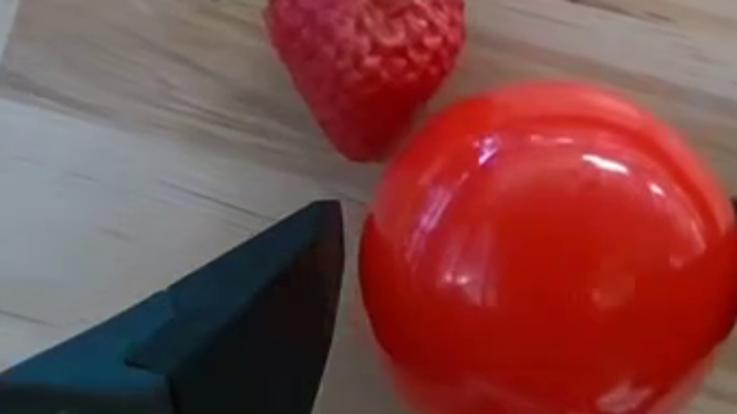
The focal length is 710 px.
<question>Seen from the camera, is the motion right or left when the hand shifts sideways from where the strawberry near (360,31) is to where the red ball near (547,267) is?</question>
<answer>right</answer>
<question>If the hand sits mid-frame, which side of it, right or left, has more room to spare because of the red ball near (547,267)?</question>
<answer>left</answer>
